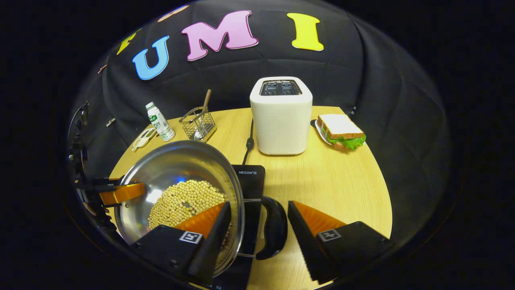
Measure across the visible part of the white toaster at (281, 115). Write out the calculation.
Real size ≈ 11.1 cm
Endpoints: (252, 115), (311, 115)
Apparent size = 311 − 252 = 59 px
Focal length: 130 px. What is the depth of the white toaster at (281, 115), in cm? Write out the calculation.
Distance from the camera = focal length × real size / apparent size = 130 × 11.1 / 59 = 24.5 cm
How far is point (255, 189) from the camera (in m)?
0.206
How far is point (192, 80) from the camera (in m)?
0.550
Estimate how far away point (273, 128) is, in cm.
24.7
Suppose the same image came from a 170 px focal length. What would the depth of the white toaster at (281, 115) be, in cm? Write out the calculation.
Distance from the camera = focal length × real size / apparent size = 170 × 11.1 / 59 = 32.0 cm
